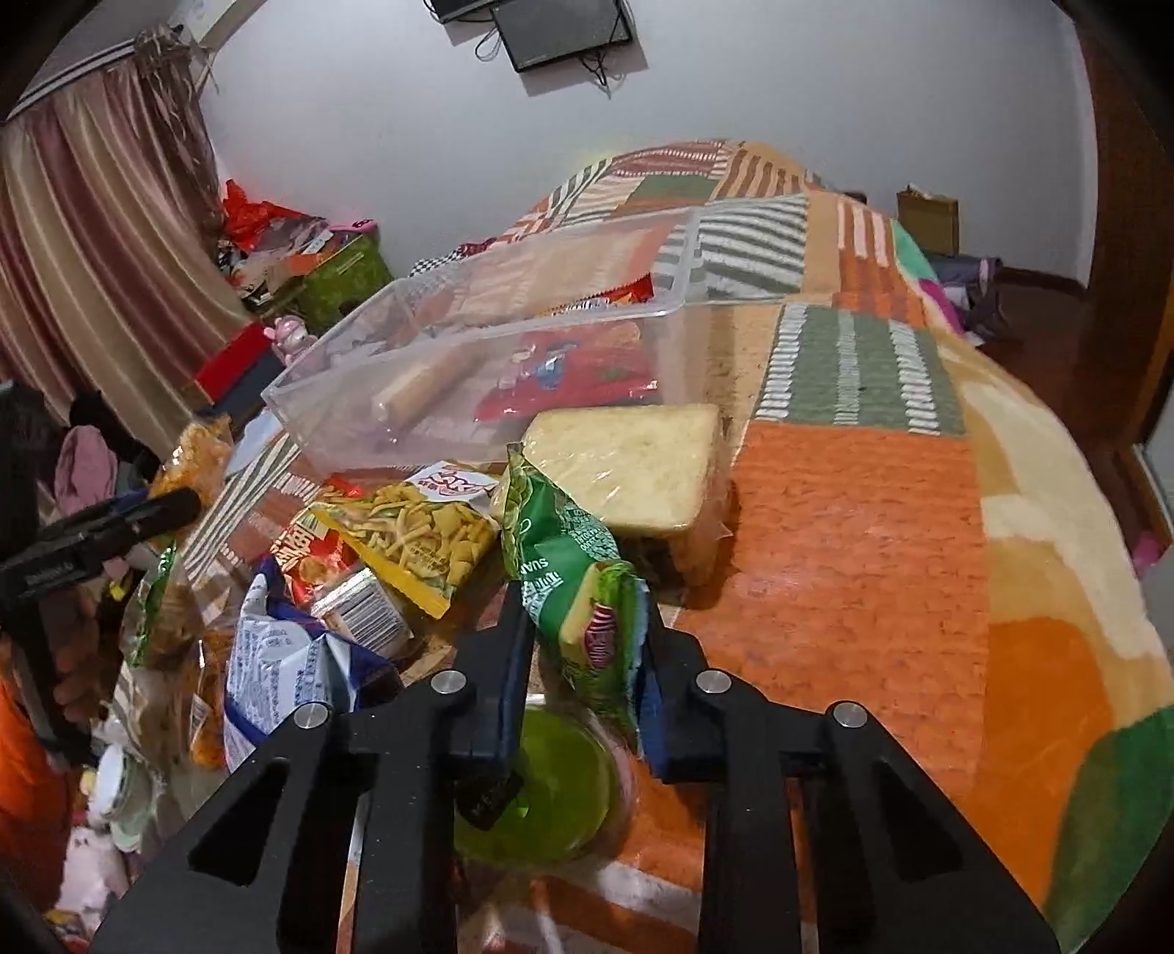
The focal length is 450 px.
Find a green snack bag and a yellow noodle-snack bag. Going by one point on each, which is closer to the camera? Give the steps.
Green snack bag: pixel (585, 597), depth ≈ 9.1 cm
Yellow noodle-snack bag: pixel (422, 531), depth ≈ 16.0 cm
Comparison: 9.1 < 16.0
Answer: green snack bag
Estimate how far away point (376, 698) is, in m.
0.096
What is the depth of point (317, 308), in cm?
137.7
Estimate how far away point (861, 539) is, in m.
0.127
